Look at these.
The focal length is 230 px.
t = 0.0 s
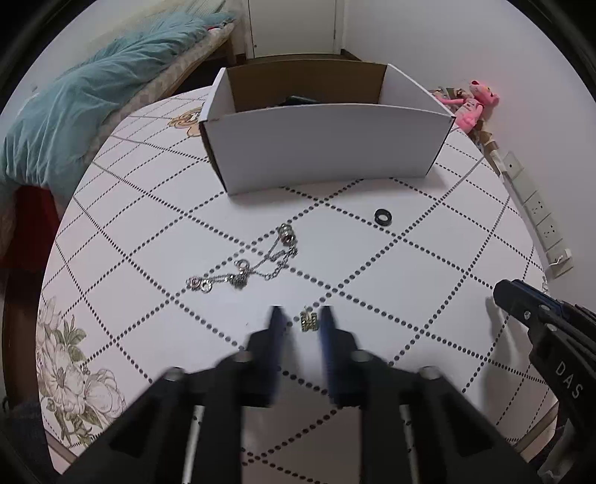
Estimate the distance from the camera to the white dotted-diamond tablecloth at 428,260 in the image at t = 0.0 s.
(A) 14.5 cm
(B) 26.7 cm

A

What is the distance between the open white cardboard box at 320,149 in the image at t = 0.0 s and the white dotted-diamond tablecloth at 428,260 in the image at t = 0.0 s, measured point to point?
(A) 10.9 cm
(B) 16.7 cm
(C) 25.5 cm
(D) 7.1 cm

A

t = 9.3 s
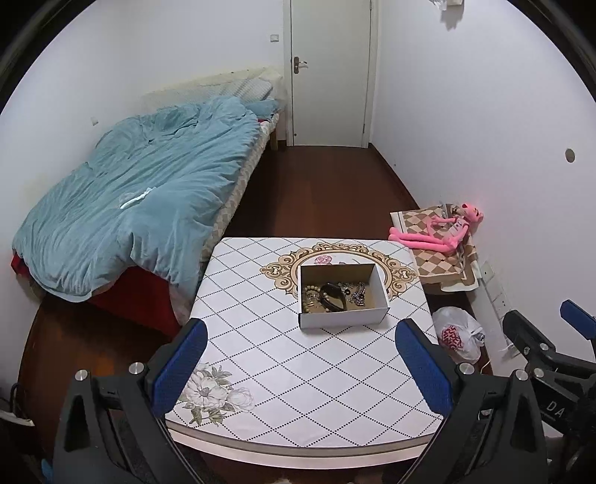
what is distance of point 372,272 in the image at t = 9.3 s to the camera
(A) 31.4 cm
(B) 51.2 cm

B

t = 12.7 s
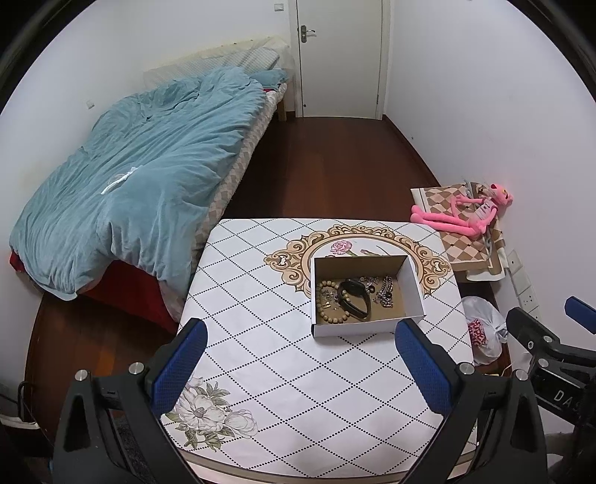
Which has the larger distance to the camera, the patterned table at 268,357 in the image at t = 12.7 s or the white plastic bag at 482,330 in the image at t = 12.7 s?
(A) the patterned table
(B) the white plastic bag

B

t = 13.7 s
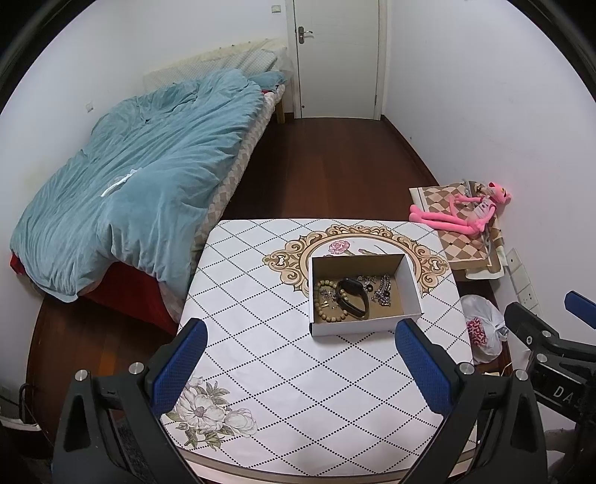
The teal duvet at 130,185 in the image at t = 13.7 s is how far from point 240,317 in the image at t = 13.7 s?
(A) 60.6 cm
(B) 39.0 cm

B

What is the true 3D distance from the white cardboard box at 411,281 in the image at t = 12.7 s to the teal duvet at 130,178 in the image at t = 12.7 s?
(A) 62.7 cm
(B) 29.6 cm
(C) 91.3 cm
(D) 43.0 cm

A

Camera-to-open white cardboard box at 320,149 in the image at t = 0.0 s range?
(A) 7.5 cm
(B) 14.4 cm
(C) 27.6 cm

B

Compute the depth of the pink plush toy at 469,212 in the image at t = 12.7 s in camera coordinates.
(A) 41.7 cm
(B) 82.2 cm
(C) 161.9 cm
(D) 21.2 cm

B

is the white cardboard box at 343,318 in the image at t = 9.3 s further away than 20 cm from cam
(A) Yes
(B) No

A

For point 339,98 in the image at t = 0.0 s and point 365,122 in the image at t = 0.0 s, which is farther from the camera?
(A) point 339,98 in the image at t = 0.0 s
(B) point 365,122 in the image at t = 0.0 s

A

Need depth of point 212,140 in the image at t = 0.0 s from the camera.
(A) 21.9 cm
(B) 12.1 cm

B

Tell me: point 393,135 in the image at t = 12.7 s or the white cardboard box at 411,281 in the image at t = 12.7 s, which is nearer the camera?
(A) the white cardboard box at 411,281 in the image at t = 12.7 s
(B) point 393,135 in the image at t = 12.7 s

A

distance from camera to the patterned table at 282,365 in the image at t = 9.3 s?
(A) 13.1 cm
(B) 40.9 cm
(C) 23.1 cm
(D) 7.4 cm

B

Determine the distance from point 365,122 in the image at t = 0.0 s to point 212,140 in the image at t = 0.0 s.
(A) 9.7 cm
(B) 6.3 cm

A

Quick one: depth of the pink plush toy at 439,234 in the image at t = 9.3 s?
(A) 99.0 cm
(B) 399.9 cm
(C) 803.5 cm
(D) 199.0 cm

A

